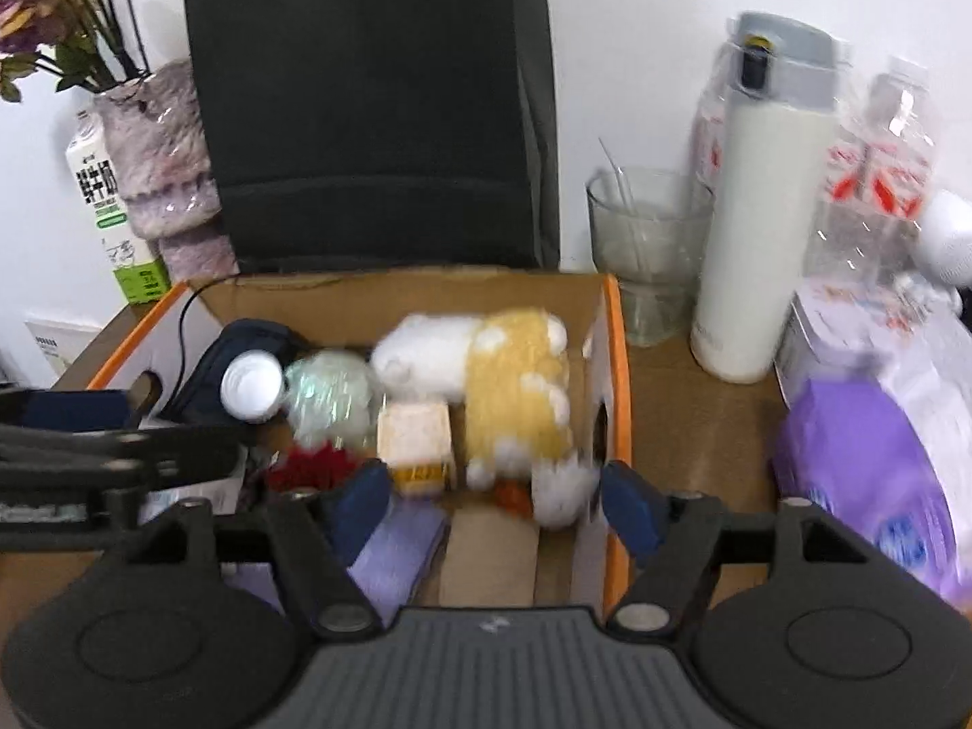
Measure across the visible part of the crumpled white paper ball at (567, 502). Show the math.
Real size ≈ 3.2 cm
Opposite edges: (562, 461), (570, 526)
Size in the image = √((570 - 562)² + (526 - 461)²) = 65 px
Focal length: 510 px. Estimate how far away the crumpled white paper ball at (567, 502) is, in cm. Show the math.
Depth = focal length · real size / size in the image = 510 · 3.2 / 65 = 25.1 cm
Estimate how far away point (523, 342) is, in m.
0.274
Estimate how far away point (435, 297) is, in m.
0.314
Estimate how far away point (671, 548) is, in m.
0.074
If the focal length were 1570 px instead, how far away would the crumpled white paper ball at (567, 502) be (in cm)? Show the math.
Depth = focal length · real size / size in the image = 1570 · 3.2 / 65 = 77.3 cm
